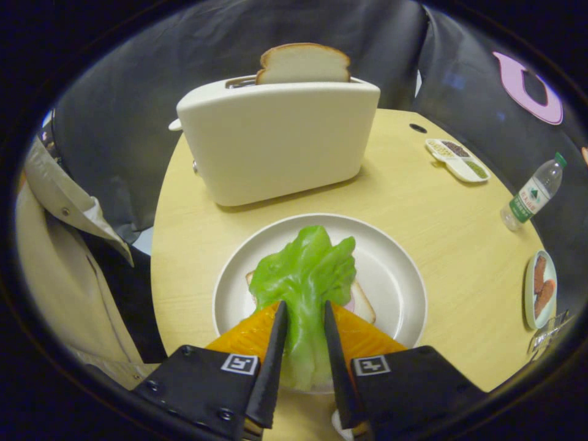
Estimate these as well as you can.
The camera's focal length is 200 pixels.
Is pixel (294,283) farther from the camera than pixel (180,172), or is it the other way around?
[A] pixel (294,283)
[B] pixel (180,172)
B
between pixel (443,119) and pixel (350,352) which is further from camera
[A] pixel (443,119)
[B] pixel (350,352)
A
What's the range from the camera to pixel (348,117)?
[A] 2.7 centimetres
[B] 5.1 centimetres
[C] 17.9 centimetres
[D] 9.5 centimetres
C
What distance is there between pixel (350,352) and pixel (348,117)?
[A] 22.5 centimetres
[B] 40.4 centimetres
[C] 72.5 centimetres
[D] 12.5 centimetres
A
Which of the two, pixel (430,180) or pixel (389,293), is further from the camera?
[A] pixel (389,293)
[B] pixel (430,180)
B
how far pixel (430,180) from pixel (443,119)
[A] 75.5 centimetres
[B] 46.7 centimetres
B
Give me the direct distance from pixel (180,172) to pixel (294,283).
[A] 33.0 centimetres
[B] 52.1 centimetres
A
